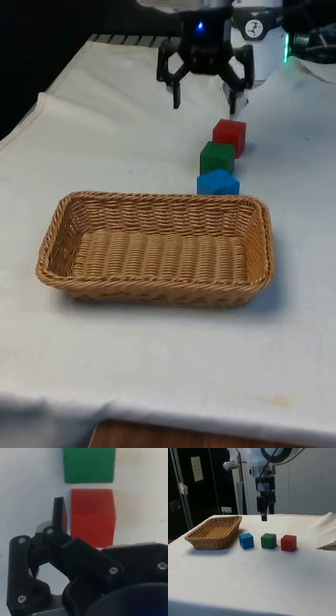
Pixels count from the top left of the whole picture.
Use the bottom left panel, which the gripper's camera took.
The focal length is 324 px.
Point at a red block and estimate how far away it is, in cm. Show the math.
Location: (92, 516)
Edges: (70, 518), (115, 518)
Size in the image = 115 − 70 = 45 px
Actual size ≈ 4.8 cm
Distance from the camera = focal length × actual size ÷ size in the image = 324 × 4.8 ÷ 45 = 34.6 cm
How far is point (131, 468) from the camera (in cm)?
36.2
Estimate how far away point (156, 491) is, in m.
0.384
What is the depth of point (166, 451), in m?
0.350
